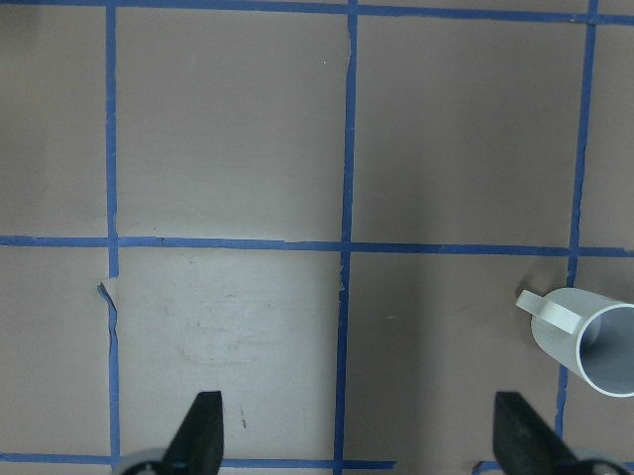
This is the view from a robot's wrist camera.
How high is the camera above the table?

The camera is 47.8 cm above the table.

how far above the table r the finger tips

The fingertips are 32.3 cm off the table.

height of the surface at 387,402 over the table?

Measured up from the table, the surface at 387,402 is at 0.0 cm.

